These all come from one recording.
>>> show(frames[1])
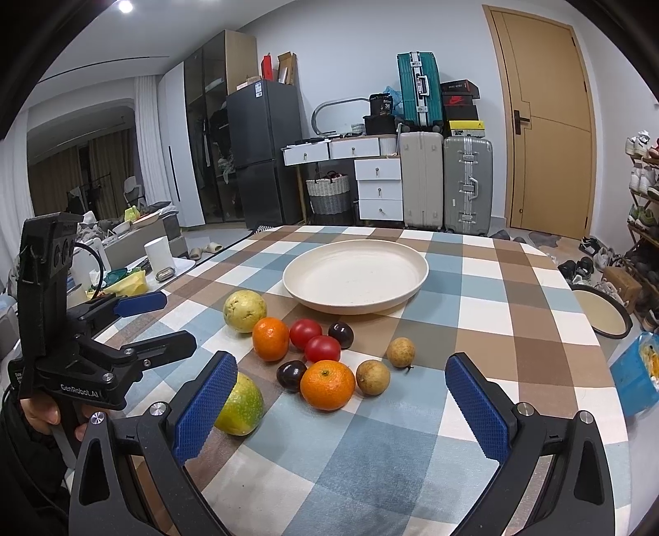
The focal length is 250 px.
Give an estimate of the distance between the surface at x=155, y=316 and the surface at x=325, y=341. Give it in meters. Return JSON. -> {"result_m": 0.30}
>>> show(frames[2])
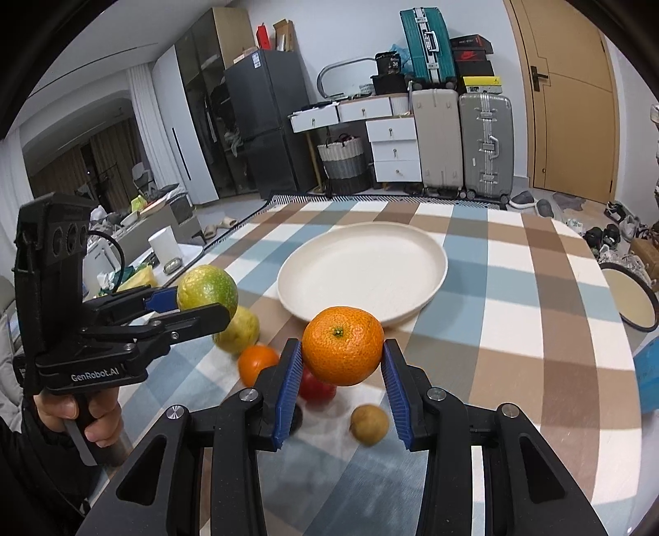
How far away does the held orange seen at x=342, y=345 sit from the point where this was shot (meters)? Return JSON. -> {"result_m": 0.11}
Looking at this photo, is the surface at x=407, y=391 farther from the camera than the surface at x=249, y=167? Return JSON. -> {"result": false}
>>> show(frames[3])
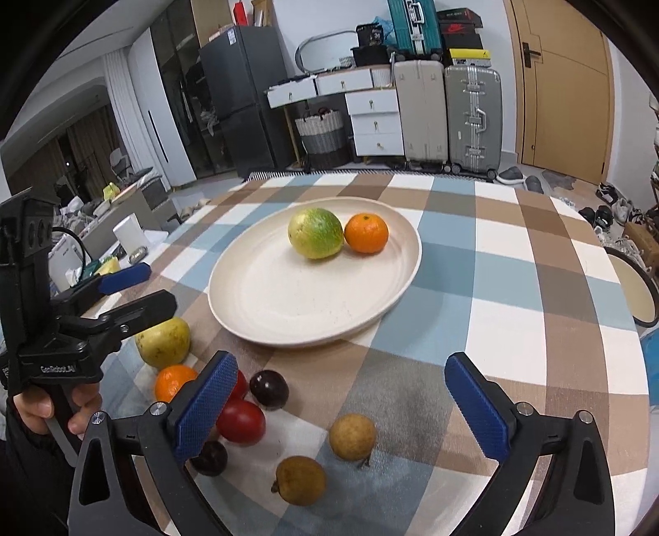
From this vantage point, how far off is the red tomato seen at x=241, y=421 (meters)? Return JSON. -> {"result_m": 0.12}
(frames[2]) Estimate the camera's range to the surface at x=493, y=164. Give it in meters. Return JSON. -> {"result_m": 1.25}
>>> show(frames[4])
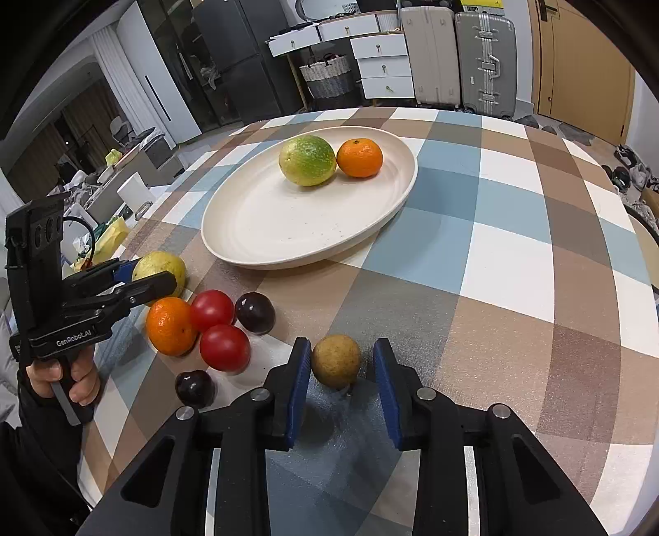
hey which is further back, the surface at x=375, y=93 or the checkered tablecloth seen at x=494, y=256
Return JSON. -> {"result": "surface at x=375, y=93"}
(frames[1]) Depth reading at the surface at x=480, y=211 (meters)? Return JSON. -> {"result_m": 1.49}
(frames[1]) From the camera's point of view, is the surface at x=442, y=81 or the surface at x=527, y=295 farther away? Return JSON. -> {"result": "surface at x=442, y=81"}
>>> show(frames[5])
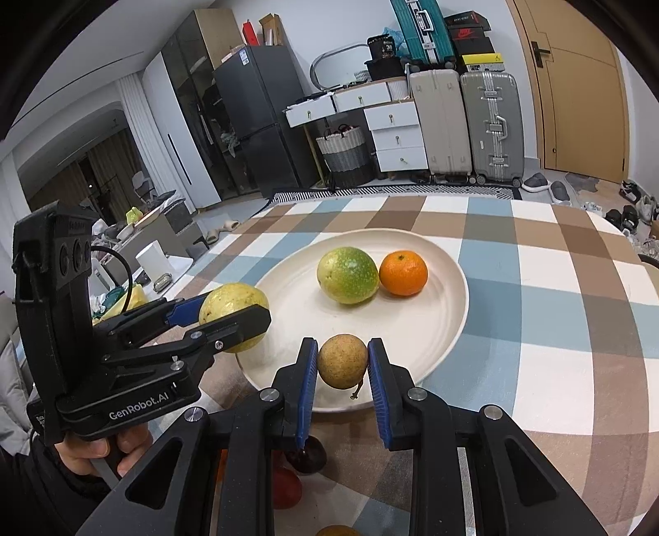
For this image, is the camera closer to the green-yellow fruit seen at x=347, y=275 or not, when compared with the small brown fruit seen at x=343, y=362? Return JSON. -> {"result": false}
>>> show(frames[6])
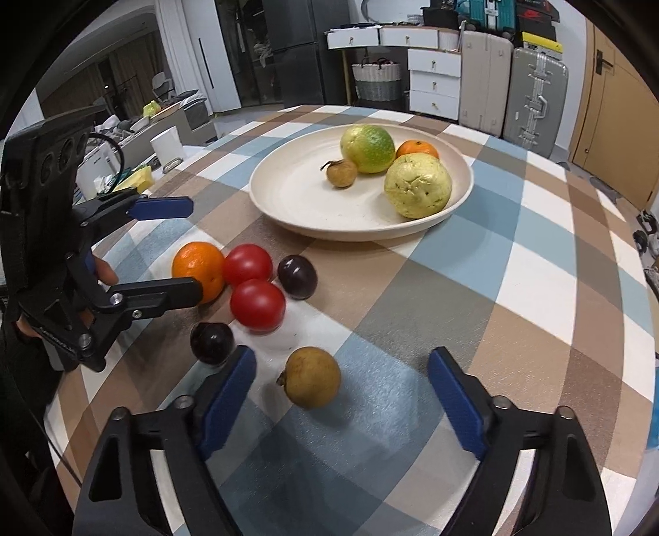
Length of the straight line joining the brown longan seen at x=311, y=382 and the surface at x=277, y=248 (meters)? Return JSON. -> {"result_m": 0.11}
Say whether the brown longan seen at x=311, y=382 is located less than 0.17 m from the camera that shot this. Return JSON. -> {"result": true}
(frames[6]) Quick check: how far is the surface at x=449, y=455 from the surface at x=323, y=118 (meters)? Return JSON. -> {"result_m": 0.47}
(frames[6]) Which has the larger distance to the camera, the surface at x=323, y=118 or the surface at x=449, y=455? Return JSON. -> {"result": "surface at x=323, y=118"}
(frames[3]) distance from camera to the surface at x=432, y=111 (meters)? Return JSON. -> {"result_m": 1.20}
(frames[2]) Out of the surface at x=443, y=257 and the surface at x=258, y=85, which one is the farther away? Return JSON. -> {"result": "surface at x=258, y=85"}
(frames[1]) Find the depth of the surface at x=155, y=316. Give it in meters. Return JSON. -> {"result_m": 0.32}
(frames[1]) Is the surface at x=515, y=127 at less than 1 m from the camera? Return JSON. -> {"result": false}
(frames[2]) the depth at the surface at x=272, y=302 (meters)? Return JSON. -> {"result_m": 0.30}
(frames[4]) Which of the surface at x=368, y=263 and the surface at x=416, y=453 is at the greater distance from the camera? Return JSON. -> {"result": "surface at x=368, y=263"}
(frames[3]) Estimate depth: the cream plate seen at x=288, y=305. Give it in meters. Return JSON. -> {"result_m": 0.21}
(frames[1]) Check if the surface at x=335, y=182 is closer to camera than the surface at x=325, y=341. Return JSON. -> {"result": false}
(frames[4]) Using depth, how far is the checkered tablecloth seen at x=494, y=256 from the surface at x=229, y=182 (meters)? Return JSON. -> {"result_m": 0.26}
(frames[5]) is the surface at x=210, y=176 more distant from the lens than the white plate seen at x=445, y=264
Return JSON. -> {"result": true}
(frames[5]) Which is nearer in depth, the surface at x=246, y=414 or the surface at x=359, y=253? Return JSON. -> {"result": "surface at x=246, y=414"}
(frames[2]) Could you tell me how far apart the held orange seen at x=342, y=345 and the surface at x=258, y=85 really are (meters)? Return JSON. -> {"result_m": 2.33}
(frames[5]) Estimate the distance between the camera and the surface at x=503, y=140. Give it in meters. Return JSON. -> {"result_m": 1.06}
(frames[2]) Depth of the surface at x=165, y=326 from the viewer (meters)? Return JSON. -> {"result_m": 0.12}
